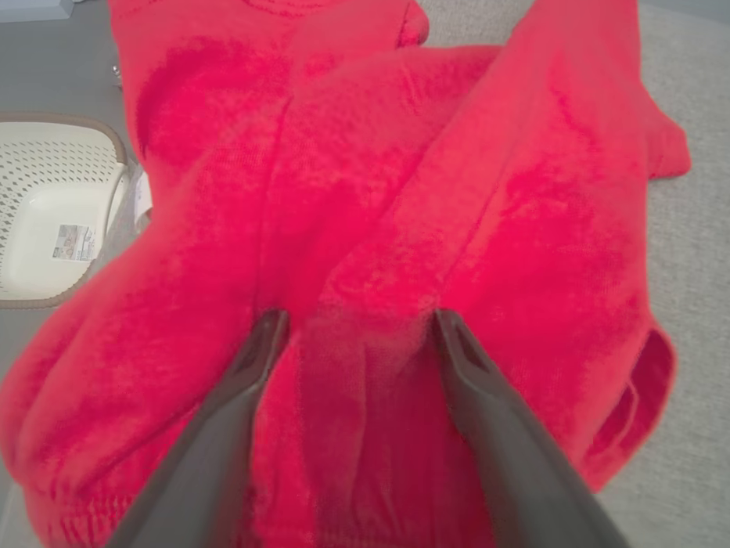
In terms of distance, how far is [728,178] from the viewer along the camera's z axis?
0.590 feet

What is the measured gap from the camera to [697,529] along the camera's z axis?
0.448 feet

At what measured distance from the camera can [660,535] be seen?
137mm

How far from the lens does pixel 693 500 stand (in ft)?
0.457

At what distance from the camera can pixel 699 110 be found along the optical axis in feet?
0.630

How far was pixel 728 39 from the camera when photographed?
0.212m

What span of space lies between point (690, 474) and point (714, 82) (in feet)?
0.652

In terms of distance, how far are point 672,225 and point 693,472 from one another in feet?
0.346

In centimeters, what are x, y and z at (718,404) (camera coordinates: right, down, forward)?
(14.5, 5.3, 14.9)

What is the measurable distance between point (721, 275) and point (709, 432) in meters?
0.069

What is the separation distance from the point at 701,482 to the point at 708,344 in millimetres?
56

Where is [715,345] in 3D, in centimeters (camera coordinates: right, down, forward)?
(14.9, 3.0, 15.5)

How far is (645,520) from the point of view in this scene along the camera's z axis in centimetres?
13.6

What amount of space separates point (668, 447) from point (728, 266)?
0.086 meters

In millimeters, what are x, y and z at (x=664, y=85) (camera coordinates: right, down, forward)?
(155, -98, 196)

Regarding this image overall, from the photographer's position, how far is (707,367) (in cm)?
15.3

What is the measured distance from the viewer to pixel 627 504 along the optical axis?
0.139m
